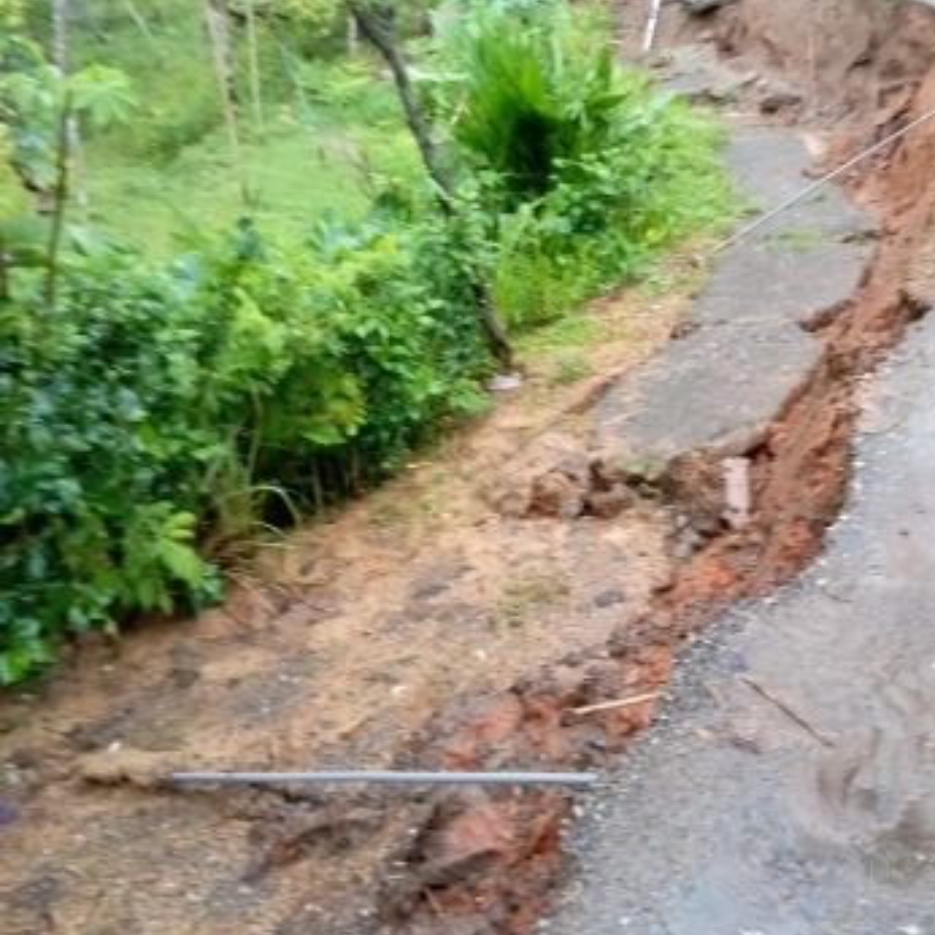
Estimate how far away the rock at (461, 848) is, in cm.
395.7
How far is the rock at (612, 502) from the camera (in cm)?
579.3
